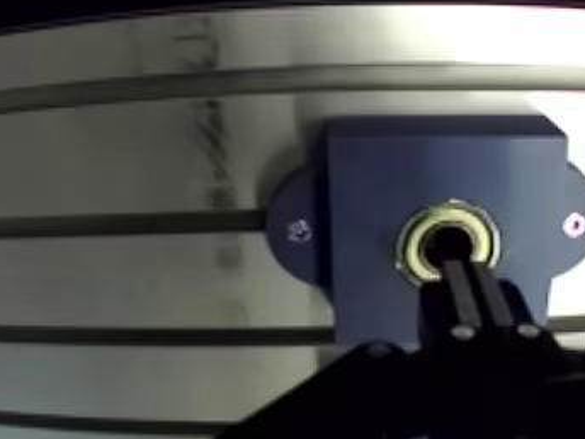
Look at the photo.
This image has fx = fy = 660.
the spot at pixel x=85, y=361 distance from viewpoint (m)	0.265
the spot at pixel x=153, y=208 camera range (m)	0.232
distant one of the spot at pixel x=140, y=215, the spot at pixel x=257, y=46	spot at pixel x=140, y=215
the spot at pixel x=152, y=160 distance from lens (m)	0.225
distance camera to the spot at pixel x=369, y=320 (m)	0.216
